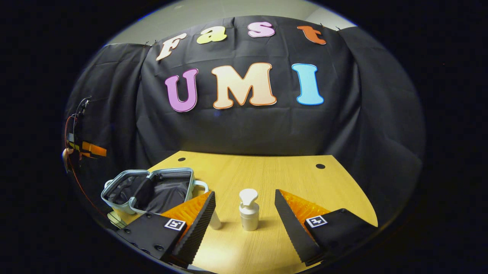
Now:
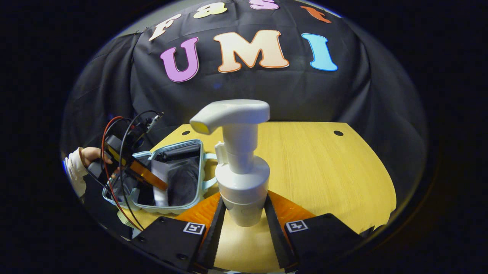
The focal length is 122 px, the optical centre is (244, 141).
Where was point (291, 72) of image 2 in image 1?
[278, 109]
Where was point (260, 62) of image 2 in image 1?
[250, 100]
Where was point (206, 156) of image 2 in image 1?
[195, 182]
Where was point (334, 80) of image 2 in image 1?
[319, 114]
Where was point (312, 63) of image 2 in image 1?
[298, 98]
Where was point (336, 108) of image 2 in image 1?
[321, 142]
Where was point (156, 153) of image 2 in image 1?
[154, 173]
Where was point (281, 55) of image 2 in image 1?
[270, 91]
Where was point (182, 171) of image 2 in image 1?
[174, 191]
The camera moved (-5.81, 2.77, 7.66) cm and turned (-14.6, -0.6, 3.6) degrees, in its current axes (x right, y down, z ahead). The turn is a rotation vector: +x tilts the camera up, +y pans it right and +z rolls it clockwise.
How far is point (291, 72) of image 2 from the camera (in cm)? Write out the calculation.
Same point in image 1: (278, 109)
Lens distortion: too large to triangulate
Depth by eye ≈ 47.6 cm
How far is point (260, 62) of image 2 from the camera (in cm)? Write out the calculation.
Same point in image 1: (250, 100)
Lens distortion: too large to triangulate
Depth by eye ≈ 46.8 cm
